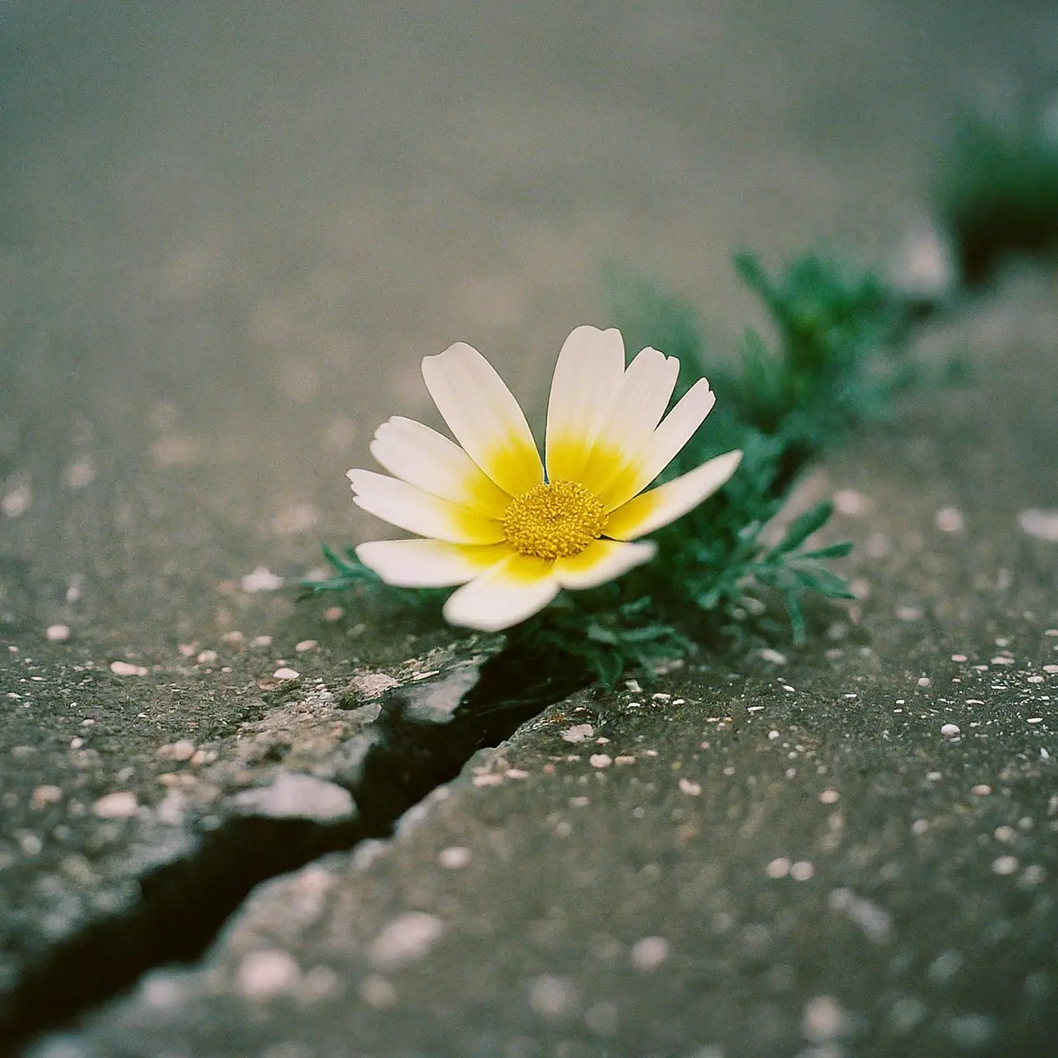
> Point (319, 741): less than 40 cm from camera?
yes
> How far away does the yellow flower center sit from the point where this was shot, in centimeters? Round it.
around 19 cm
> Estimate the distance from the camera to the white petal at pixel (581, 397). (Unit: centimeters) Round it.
around 20 cm
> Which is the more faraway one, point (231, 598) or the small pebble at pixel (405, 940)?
point (231, 598)
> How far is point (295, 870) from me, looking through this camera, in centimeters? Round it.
around 17 cm
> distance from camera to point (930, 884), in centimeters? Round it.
around 17 cm
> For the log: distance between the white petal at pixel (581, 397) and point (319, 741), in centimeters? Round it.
around 5 cm
